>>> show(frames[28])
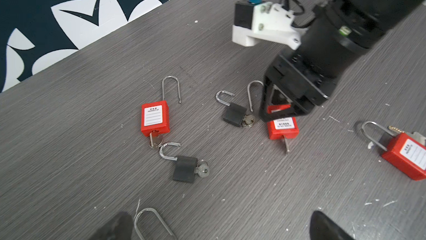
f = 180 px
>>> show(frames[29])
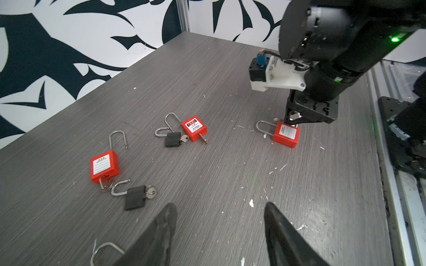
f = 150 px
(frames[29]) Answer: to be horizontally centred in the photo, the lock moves left.
